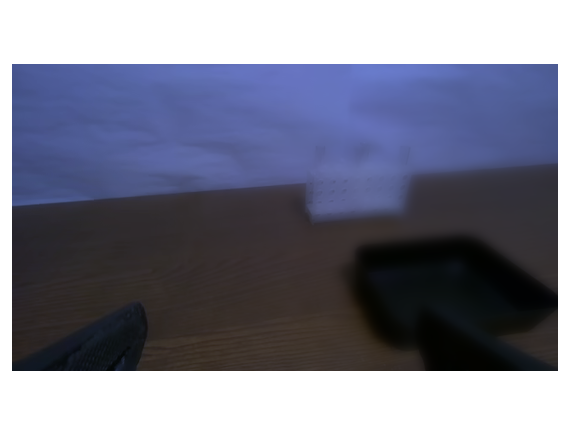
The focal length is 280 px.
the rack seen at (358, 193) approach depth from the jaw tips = 38.8 cm
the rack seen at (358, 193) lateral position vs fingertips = 12.8 cm right
